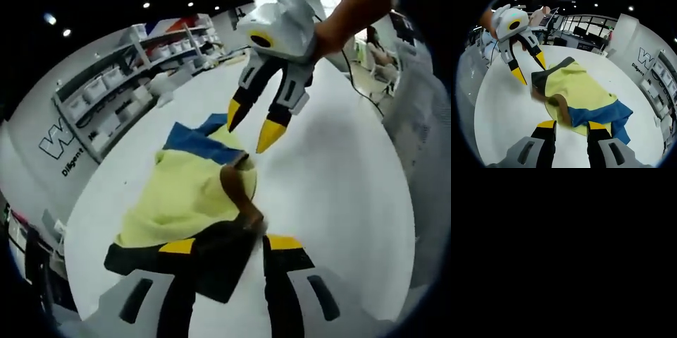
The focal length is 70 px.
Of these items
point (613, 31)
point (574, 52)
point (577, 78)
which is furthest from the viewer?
point (613, 31)

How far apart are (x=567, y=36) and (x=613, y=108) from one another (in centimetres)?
261.0

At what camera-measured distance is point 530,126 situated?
118 millimetres

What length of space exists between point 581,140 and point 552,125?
0.089 metres

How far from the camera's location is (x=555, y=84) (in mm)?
199

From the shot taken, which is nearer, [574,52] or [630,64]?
[574,52]

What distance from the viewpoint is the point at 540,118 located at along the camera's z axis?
138 mm

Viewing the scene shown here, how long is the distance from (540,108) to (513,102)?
7.1 cm

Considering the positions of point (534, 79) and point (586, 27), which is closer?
point (534, 79)

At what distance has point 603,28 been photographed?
8.015ft

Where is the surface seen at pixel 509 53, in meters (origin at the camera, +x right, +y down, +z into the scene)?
(-0.137, -0.078, 0.116)

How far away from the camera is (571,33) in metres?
2.201

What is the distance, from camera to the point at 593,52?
2.148 metres

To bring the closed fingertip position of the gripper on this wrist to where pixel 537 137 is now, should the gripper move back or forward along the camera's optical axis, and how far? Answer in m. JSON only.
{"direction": "back", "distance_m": 0.069}

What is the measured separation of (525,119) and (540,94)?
7.6cm

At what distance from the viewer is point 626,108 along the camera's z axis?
7.52 inches

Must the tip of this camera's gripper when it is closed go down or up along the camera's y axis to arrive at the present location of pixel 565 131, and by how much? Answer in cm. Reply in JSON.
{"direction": "down", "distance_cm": 3.6}

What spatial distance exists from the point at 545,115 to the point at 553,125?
6.8 cm

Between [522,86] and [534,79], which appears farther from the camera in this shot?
[534,79]

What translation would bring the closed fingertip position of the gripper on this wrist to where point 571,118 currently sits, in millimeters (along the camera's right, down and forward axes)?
(-6, 9, 17)

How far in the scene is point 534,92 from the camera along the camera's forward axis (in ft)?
0.593

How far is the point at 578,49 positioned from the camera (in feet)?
2.158

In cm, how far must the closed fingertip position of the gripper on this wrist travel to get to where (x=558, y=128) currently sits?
4.6

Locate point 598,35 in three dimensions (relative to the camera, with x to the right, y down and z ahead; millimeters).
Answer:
(1490, -2582, 2792)

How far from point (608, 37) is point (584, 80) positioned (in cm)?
250.8

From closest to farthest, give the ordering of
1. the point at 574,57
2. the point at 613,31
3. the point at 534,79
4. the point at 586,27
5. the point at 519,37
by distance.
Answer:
the point at 519,37 < the point at 534,79 < the point at 574,57 < the point at 613,31 < the point at 586,27

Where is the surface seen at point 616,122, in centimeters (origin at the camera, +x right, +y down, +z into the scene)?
(14.2, 10.3, 17.0)
